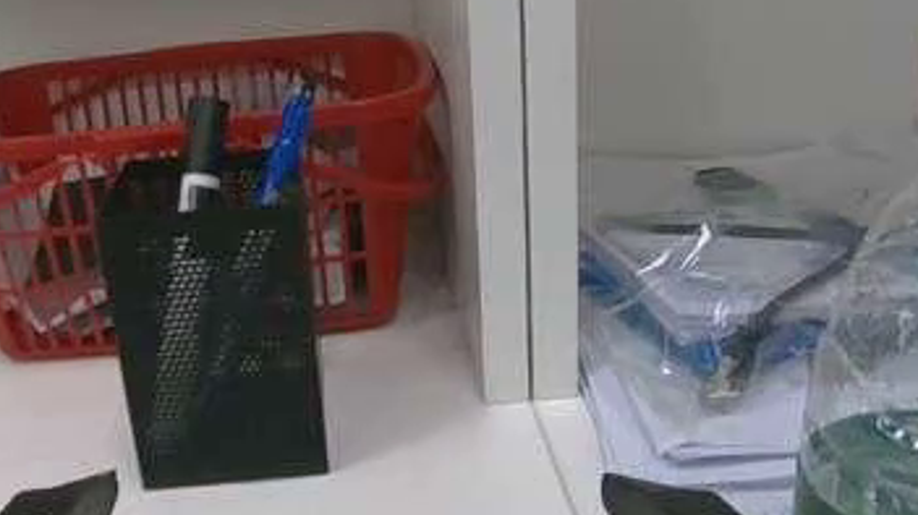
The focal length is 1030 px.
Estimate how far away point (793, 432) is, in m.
0.36
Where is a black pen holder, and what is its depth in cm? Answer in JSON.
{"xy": [210, 283], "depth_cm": 35.8}
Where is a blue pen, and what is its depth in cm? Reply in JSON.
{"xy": [299, 108], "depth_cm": 38.7}
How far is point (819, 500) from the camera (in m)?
0.22
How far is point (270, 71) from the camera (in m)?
0.60
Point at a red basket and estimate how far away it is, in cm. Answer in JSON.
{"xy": [19, 152], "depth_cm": 43.6}
